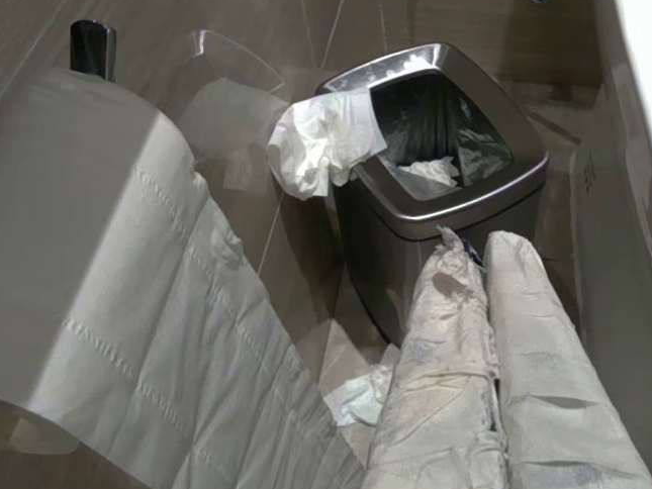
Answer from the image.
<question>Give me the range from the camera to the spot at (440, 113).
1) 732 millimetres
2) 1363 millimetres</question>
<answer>1) 732 millimetres</answer>
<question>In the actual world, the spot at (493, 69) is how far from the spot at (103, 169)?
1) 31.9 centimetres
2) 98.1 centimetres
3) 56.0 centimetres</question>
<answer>2) 98.1 centimetres</answer>
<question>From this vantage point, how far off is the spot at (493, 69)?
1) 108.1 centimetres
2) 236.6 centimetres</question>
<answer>1) 108.1 centimetres</answer>
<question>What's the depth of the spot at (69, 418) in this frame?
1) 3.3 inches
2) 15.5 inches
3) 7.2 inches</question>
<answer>3) 7.2 inches</answer>
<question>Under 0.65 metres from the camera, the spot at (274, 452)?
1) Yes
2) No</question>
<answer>1) Yes</answer>
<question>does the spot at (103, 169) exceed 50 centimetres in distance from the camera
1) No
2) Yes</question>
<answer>1) No</answer>
